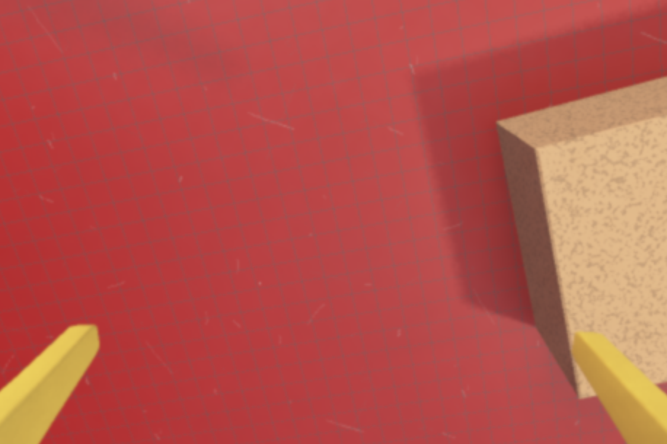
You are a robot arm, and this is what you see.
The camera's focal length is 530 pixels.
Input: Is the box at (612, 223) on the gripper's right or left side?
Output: For the box, it's right.
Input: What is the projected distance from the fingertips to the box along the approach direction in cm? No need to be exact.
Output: Around 6 centimetres forward.
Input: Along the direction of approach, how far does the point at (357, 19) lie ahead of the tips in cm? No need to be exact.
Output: I'd say 12 centimetres.
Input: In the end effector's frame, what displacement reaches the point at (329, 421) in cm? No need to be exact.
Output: Move 0 centimetres to the left, 12 centimetres down and 11 centimetres forward.
